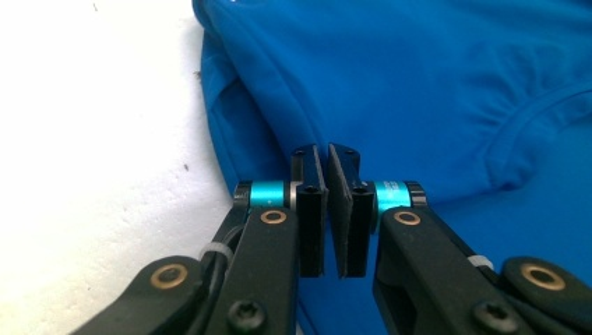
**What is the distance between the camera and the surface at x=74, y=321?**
9.3 centimetres

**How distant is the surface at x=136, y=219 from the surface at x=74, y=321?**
3.4 centimetres

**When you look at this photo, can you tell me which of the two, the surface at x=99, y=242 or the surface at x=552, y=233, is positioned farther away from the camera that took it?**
the surface at x=552, y=233

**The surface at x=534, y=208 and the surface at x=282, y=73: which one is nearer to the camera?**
the surface at x=282, y=73

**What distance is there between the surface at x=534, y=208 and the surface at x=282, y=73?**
13.9 centimetres

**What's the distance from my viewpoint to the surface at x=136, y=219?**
10.7 centimetres

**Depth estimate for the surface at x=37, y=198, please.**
10.3 centimetres

